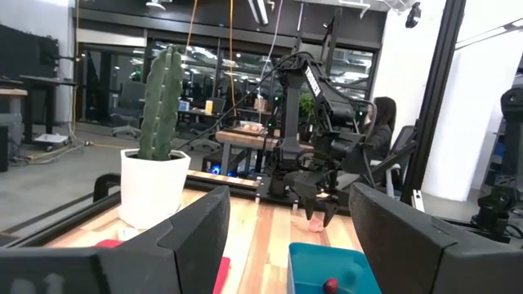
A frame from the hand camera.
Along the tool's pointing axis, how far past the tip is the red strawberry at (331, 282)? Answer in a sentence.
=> The approach depth from the fingertips to the red strawberry at (331, 282) is about 223 millimetres.
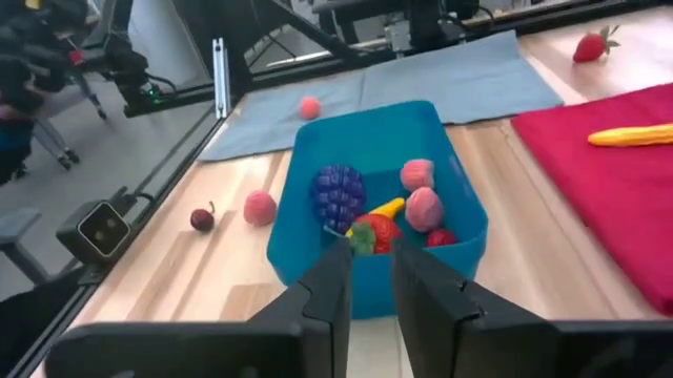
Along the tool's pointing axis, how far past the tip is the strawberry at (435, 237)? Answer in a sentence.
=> The approach depth from the fingertips to the strawberry at (435, 237) is about 118 millimetres.
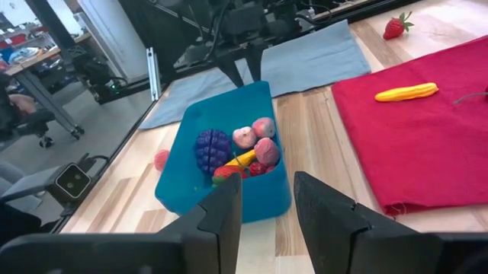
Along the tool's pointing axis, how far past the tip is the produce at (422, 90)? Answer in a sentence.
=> The approach depth from the fingertips to the produce at (422, 90) is about 199 millimetres.
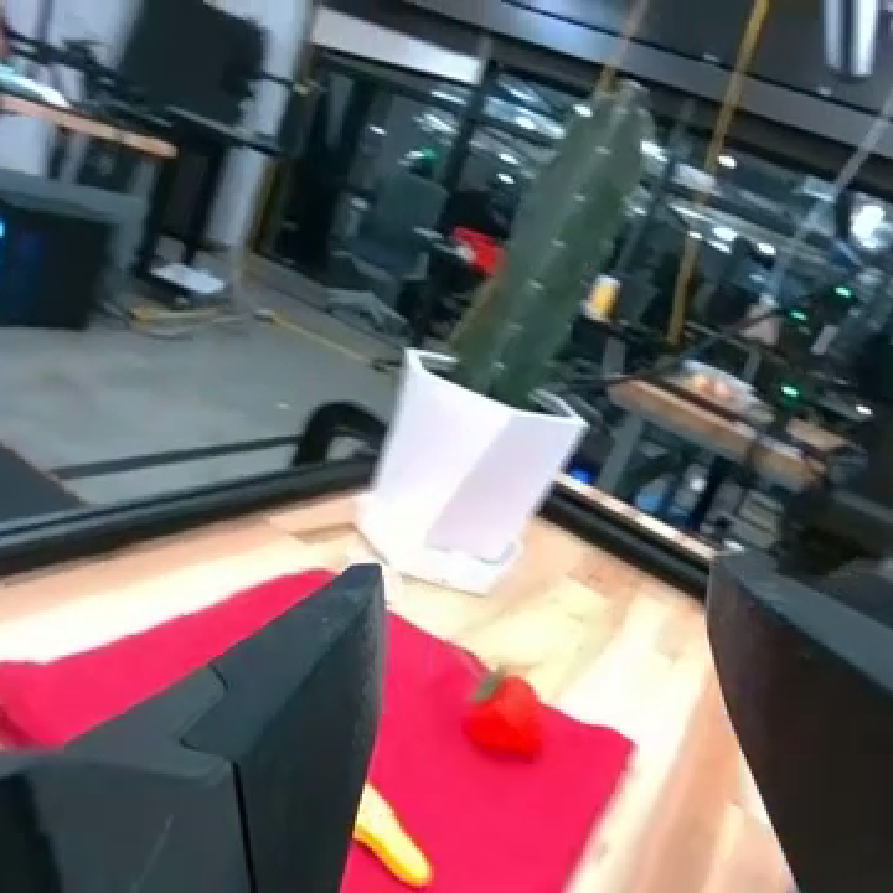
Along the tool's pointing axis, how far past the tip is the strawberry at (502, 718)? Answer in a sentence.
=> The approach depth from the fingertips to the strawberry at (502, 718) is about 244 millimetres.
